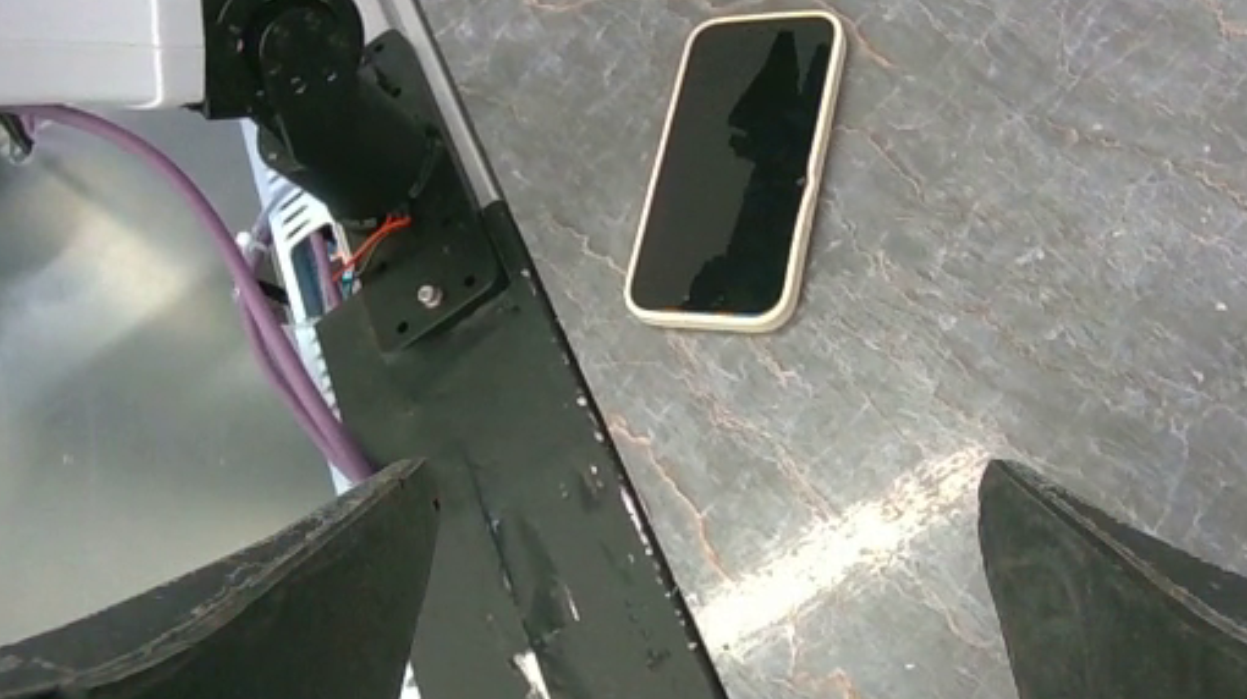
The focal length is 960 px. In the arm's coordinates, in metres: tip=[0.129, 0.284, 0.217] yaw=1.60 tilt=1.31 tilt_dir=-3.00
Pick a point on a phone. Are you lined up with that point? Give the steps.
Phone: at (742, 147)
Spot straight below the gripper: (936, 644)
Offset right in the picture ≈ -0.060 m
Offset up in the picture ≈ 0.208 m
Picture right, in the arm's axes = (cos(yaw), sin(yaw)) = (cos(1.60), sin(1.60)) = (-0.029, 1.000)
Picture up, in the arm's axes = (-sin(yaw), cos(yaw)) = (-1.000, -0.029)
Move = offset right × picture right + offset up × picture up = -0.060 × (-0.029, 1.000) + 0.208 × (-1.000, -0.029) = (-0.206, -0.066) m
Target = tip + move = (0.129, 0.284) + (-0.206, -0.066) = (-0.077, 0.218) m
Length of the move = √((-0.206)² + (-0.066)²) = 0.216 m
Lined up (within 0.02 m)? 0.216 ≥ 0.02, so no
